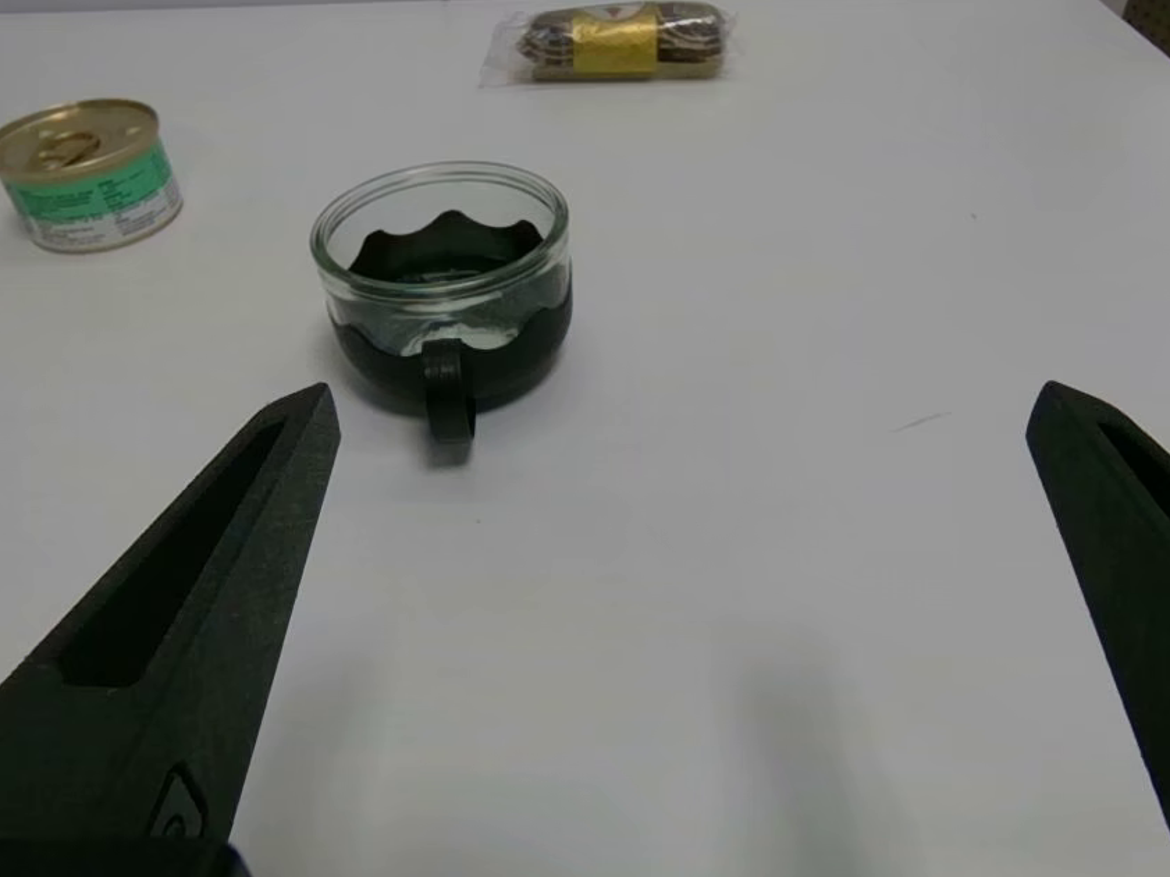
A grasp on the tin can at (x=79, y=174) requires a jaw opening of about 6.4 cm.
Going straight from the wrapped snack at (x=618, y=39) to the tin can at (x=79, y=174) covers 28.9 cm.
